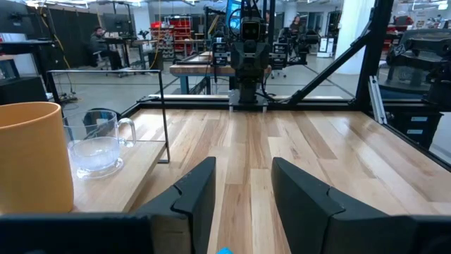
(1) How far laterally do the gripper fingers have to travel to be aligned with the orange-tan cup at (36, 185) (cm)? Count right as positive.
Solution: -19.5
(2) To point my fingers straight at the orange-tan cup at (36, 185), up or down in my image?
Solution: down
(3) What's the forward offset of the orange-tan cup at (36, 185) from the fingertips along the tool axis (cm)?
Solution: 9.0
